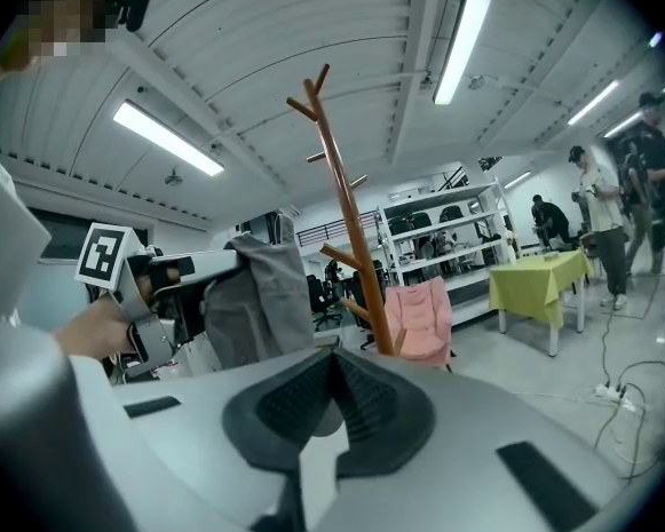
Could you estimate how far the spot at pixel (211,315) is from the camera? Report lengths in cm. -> I'd estimate 16.1 cm.
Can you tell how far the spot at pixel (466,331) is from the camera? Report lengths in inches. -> Close to 68.9 in.
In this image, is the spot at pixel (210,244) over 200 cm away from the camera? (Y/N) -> Y
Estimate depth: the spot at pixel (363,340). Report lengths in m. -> Approximately 2.361 m.
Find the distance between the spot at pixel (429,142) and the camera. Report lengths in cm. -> That's 220.3 cm.
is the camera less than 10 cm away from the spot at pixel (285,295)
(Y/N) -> N
